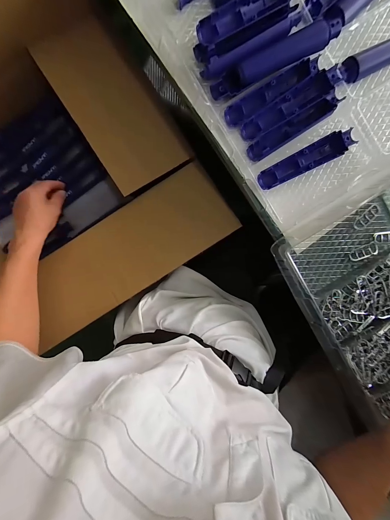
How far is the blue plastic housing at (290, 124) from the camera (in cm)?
37.0
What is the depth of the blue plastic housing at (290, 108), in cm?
36.7
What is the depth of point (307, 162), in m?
0.371
